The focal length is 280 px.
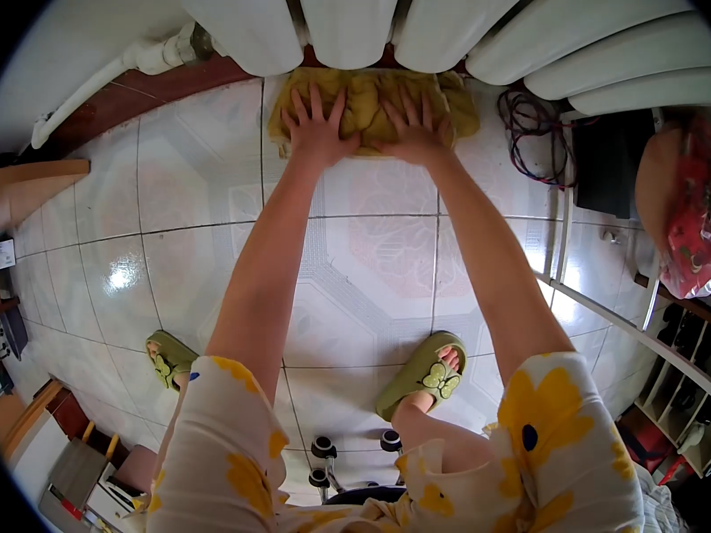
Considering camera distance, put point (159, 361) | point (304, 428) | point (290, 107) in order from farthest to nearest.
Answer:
point (304, 428)
point (159, 361)
point (290, 107)

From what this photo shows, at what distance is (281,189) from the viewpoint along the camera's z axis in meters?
0.305

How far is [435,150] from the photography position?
321 mm

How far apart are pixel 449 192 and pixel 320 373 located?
43.8 cm

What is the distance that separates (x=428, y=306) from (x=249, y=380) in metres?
0.393

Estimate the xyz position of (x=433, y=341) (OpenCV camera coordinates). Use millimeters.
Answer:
(151, 148, 508)

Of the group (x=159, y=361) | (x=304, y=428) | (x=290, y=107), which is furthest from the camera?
(x=304, y=428)

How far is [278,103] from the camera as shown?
38.9 cm

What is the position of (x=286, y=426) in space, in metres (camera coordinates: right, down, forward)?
(-0.177, 0.400, 0.590)

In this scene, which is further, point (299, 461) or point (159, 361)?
point (299, 461)

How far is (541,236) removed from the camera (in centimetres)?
48.4

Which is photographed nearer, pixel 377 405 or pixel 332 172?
pixel 332 172

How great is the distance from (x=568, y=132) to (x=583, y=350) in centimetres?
63.4

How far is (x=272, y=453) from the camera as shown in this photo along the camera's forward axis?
0.177 meters

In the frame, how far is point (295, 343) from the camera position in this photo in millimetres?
518

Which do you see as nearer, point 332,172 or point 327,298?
point 332,172

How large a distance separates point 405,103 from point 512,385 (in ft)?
1.387

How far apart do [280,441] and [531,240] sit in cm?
55.7

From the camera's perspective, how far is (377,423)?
60.2cm

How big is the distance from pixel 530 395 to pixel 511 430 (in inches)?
1.27

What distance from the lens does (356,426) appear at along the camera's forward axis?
598 mm

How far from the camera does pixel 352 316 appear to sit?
0.501 m

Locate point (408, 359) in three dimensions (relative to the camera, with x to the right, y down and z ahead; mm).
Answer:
(107, 191, 535)
